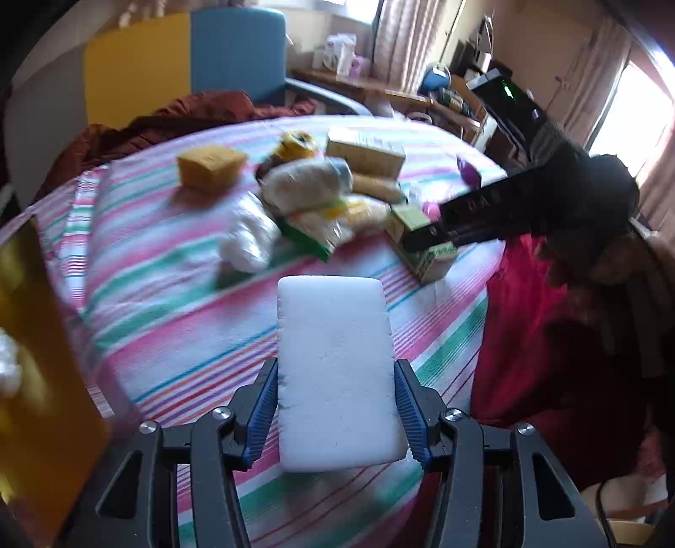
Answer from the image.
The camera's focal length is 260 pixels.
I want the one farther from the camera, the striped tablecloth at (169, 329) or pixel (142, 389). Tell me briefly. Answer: The striped tablecloth at (169, 329) sits farther back.
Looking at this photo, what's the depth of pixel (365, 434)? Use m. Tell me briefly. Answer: About 0.103 m.
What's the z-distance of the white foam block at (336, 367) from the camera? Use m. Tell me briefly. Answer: Maybe 0.115 m.
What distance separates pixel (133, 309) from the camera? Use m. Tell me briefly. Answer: It's 0.150 m away.
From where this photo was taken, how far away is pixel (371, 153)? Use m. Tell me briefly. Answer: Pixel (371, 153) sits about 0.285 m away.
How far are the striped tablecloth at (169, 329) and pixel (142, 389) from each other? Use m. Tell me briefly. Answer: Roughly 0.046 m.
